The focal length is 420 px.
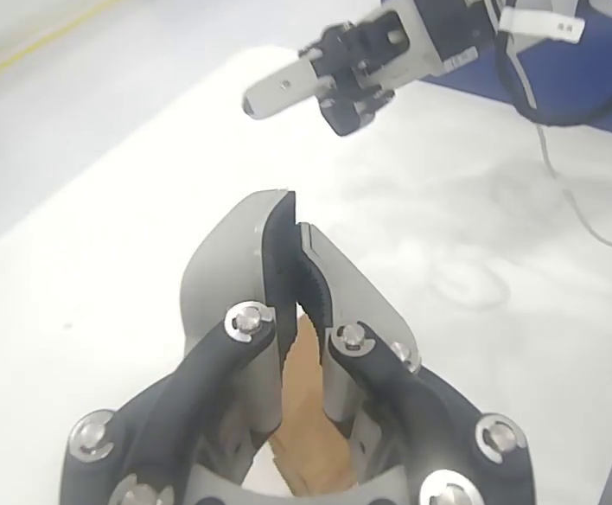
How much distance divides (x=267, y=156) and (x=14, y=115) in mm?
2249

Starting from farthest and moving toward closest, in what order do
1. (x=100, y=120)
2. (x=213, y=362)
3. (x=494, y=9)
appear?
(x=100, y=120)
(x=494, y=9)
(x=213, y=362)

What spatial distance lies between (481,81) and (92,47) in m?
2.60

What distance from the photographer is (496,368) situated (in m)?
0.30

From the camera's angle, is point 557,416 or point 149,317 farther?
point 149,317

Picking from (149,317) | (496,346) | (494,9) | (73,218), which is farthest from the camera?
(73,218)

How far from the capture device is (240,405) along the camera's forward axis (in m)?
0.09

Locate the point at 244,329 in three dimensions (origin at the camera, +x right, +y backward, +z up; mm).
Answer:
(-13, -91, -17)

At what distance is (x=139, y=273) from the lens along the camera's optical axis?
0.41 m

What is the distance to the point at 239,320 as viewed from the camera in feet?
0.30

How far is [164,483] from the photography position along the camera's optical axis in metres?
0.06

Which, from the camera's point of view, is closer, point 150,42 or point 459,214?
point 459,214

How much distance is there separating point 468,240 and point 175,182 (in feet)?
1.07

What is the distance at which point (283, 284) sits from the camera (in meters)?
0.12

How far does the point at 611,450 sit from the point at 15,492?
426 mm

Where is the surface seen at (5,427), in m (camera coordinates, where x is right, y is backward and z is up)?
(-0.253, -0.339, -0.148)

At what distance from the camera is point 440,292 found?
34.6cm

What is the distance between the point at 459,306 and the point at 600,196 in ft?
0.59

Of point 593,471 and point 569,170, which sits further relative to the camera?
point 569,170

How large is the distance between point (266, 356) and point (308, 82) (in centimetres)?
19.6

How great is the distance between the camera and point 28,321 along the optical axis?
1.305 ft

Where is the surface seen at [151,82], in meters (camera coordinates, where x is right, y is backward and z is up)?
(-0.772, -2.001, 0.848)

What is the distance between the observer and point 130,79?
2.05 metres
